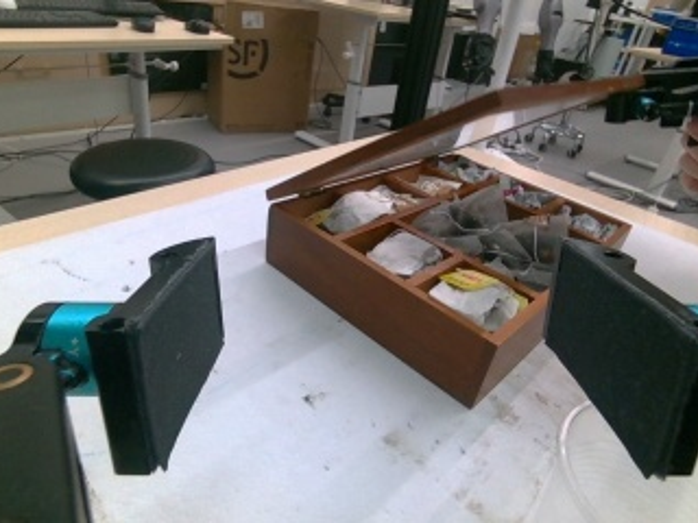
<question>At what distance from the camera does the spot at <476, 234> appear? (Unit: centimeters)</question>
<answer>Looks like 35.9 centimeters.</answer>
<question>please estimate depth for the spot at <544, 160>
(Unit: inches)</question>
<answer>It's 110.7 inches away.</answer>
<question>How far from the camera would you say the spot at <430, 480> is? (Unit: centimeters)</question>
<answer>The camera is 23.6 centimeters from the spot at <430, 480>.</answer>
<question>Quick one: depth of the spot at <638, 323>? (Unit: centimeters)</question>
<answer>Close to 7.9 centimeters.</answer>
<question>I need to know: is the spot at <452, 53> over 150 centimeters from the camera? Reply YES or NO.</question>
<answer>YES</answer>
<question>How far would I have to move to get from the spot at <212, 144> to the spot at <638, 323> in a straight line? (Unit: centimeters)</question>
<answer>They're about 250.4 centimeters apart.</answer>
